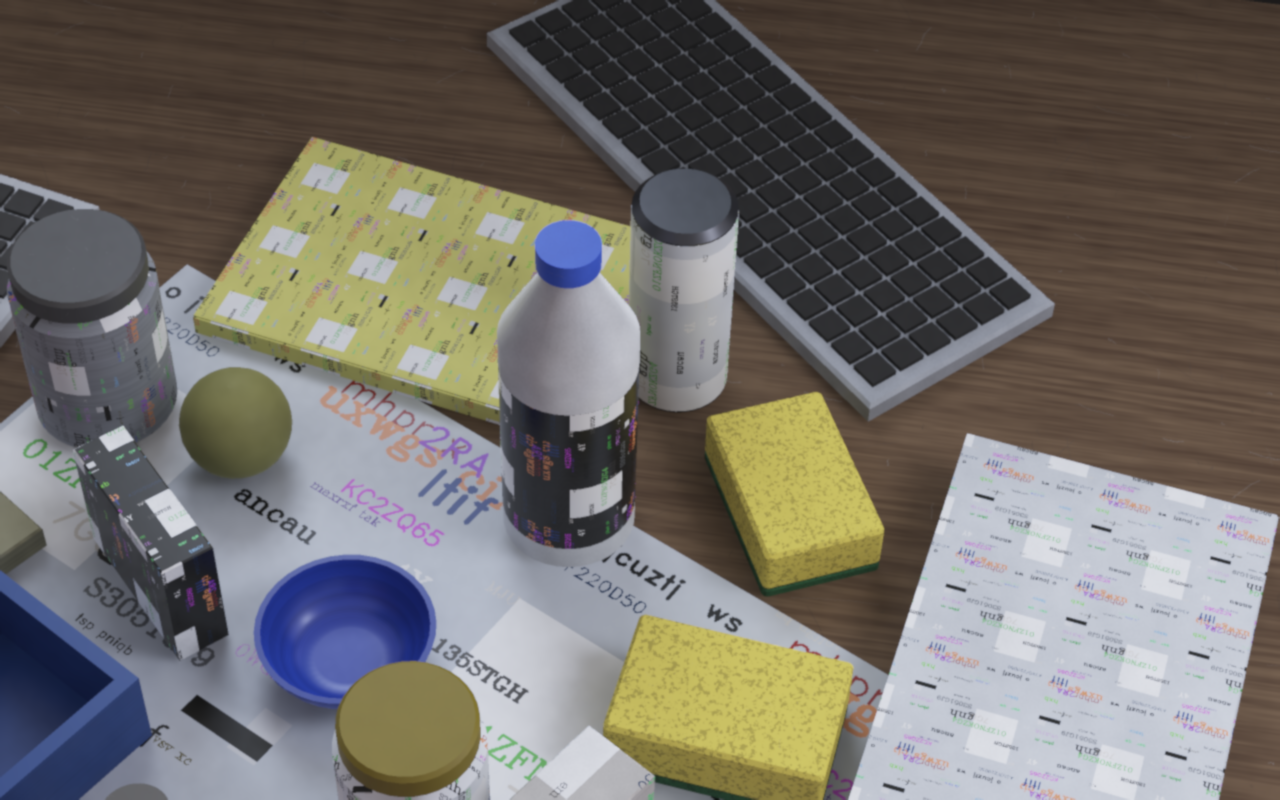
* **Euclidean distance the box at column 152, row 542 to the sponge at column 793, row 494:** 0.31 m.
* **camera range to the jar at column 91, row 326:** 1.22 m.
* **the spot at pixel column 1263, row 73/the sponge at column 793, row 494 closer to camera:** The sponge at column 793, row 494.
* **the bowl at column 341, row 625 range from camera:** 1.22 m.
* **viewer distance to the spot at pixel column 745, row 483:** 1.24 m.
* **lens-to-box at column 152, row 542 distance:** 1.16 m.
* **distance from camera to the spot at pixel column 971, row 508:** 1.23 m.
